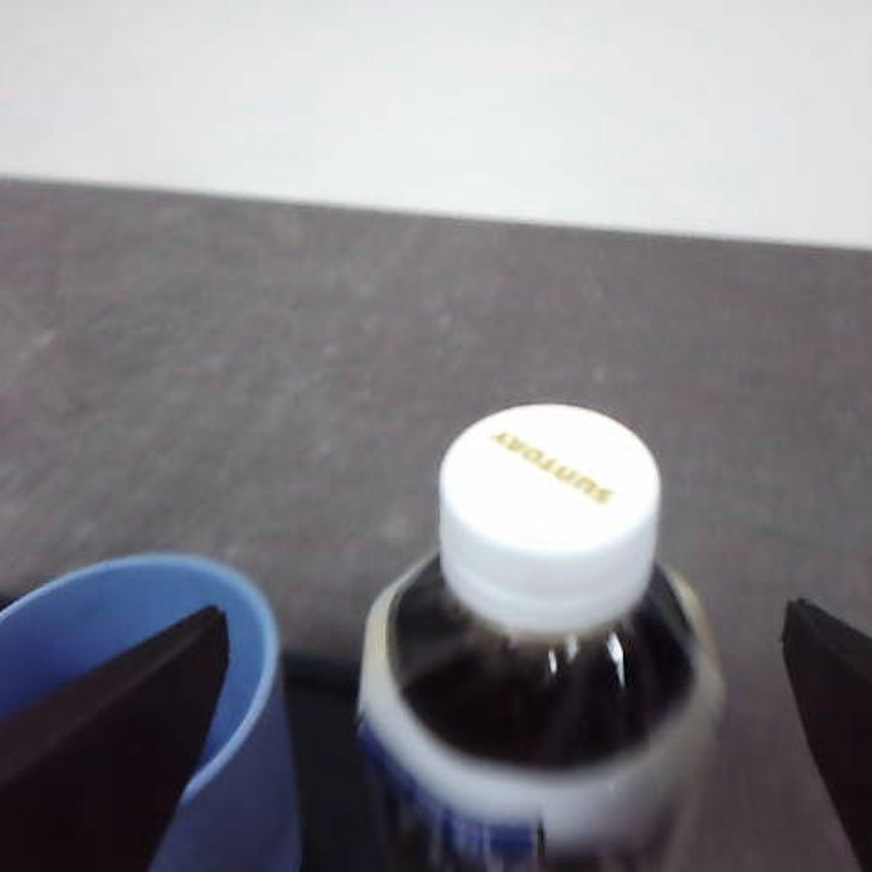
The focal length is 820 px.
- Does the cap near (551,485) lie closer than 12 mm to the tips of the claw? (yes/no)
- no
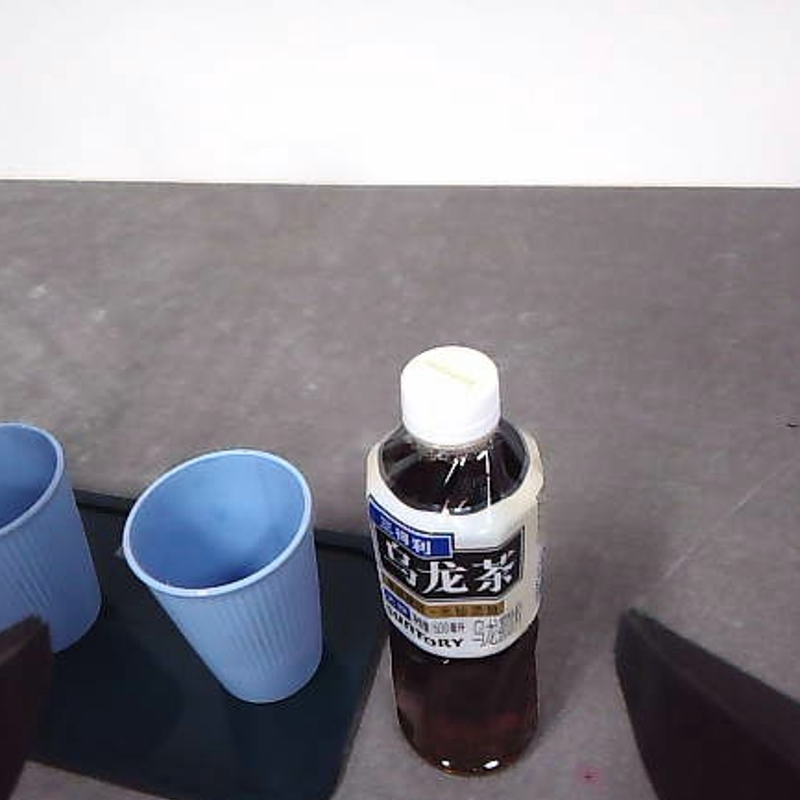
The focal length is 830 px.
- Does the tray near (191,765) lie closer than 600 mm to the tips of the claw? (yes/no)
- yes
